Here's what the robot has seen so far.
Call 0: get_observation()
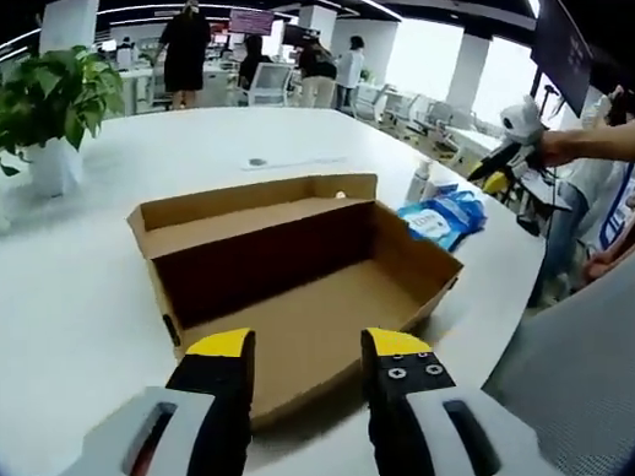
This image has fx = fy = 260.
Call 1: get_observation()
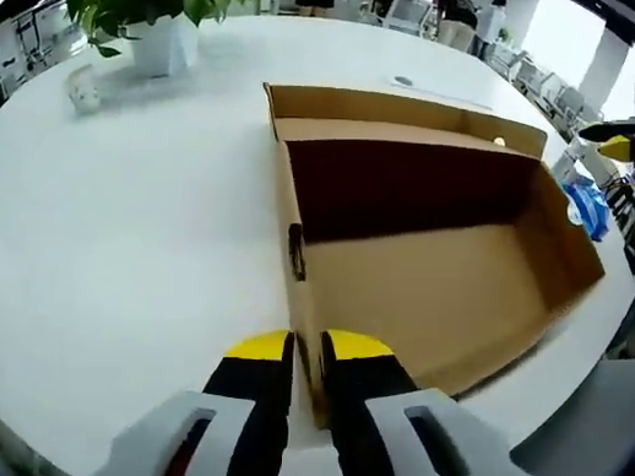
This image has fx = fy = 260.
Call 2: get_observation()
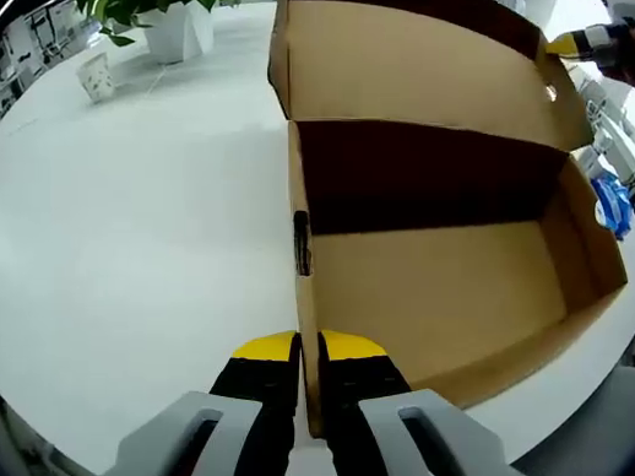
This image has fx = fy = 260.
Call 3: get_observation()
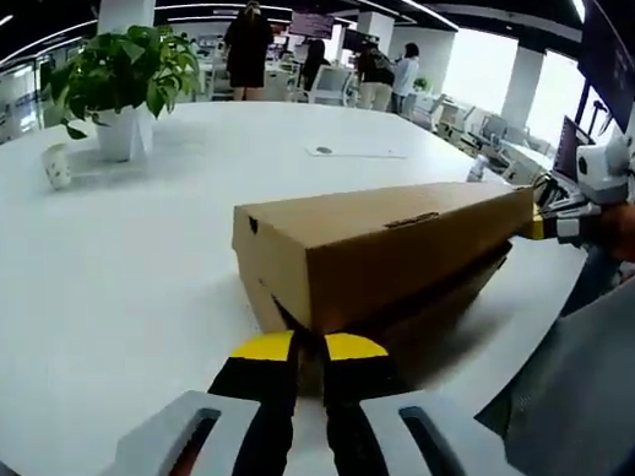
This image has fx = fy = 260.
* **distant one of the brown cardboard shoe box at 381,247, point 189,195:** point 189,195
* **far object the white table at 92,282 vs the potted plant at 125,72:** the potted plant
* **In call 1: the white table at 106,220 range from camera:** 0.20 m
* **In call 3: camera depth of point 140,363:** 0.17 m
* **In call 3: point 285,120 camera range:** 0.78 m
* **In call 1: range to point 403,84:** 0.43 m
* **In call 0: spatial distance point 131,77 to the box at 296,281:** 3.17 m
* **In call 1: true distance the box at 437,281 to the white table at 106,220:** 0.33 m
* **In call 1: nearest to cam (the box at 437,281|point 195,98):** the box at 437,281
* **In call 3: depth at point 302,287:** 0.10 m
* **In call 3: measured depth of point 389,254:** 0.12 m
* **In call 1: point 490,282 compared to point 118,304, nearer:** point 118,304
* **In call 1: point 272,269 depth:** 0.20 m
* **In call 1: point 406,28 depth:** 1.88 m
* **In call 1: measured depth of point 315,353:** 0.09 m
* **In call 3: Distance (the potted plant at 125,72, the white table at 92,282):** 0.37 m
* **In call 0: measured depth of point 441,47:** 3.77 m
